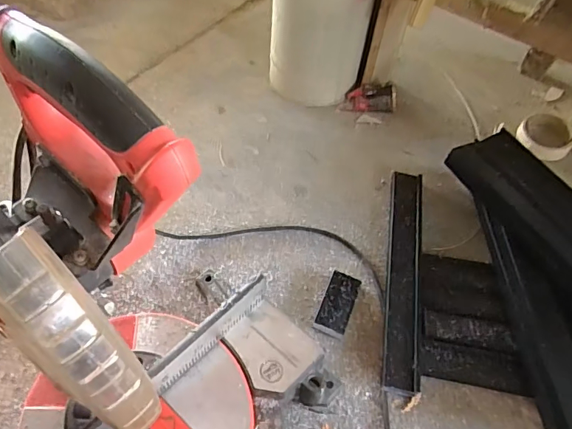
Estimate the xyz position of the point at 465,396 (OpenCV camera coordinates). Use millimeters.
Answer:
(230, 240, 616)

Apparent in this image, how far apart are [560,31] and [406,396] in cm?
68.6

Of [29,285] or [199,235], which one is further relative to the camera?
[199,235]

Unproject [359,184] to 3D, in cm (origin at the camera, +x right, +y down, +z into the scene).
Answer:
(12.0, -4.6, 82.8)

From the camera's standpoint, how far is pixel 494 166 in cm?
74.6

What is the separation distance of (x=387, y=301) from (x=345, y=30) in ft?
1.455

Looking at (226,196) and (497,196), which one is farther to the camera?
(226,196)

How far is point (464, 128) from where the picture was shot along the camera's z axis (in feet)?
3.033

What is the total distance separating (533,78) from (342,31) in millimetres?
427

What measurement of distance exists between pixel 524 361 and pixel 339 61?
559 mm

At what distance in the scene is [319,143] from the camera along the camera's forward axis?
88.0 centimetres

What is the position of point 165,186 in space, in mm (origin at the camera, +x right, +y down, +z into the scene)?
(-64, -14, 243)

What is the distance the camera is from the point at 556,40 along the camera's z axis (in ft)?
3.020

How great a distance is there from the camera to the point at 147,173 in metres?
0.237

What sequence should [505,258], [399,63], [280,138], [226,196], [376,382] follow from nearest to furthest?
1. [376,382]
2. [505,258]
3. [226,196]
4. [280,138]
5. [399,63]

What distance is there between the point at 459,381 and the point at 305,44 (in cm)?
57.7

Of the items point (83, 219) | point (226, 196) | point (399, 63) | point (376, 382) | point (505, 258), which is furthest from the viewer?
point (399, 63)

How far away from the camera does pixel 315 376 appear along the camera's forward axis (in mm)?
561

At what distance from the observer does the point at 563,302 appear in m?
0.639

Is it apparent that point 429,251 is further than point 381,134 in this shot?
No

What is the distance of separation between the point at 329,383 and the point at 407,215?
305 millimetres

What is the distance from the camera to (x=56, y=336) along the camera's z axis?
211 mm

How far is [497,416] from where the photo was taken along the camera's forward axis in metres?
0.602
